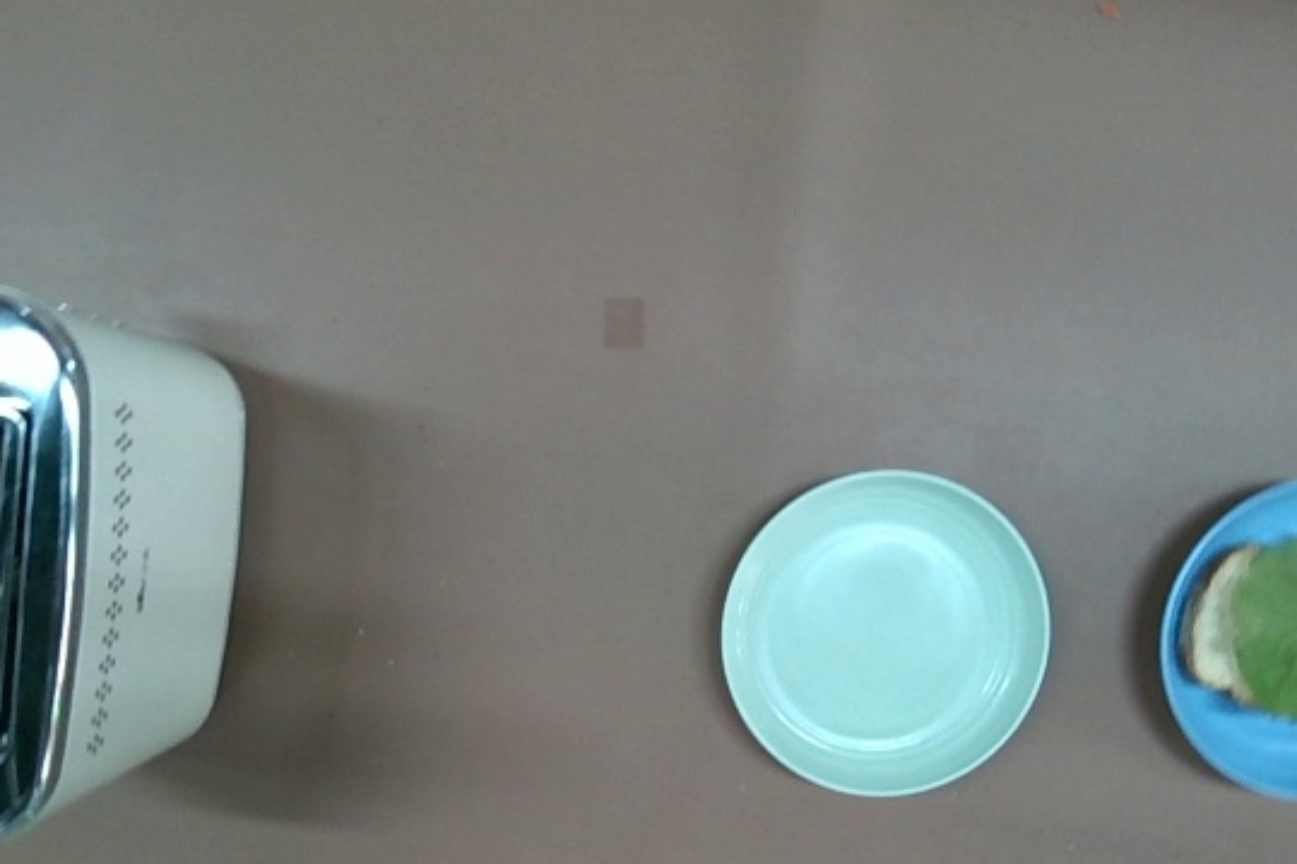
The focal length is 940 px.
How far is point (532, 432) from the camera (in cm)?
57.2
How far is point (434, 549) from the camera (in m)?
0.579
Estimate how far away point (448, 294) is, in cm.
56.5
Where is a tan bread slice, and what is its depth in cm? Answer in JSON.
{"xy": [1206, 653], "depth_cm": 56.6}
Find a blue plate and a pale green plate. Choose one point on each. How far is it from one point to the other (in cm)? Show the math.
Blue plate: at (1276, 756), depth ≈ 57.6 cm
Pale green plate: at (886, 610), depth ≈ 57.6 cm
Gap in the image plane ≈ 26.1 cm
Depth gap = 57.6 - 57.6 = 0.0 cm
Straight-line distance = √(gap in the image plane² + depth gap²) = √(26.1² + 0.0²) = 26.1 cm
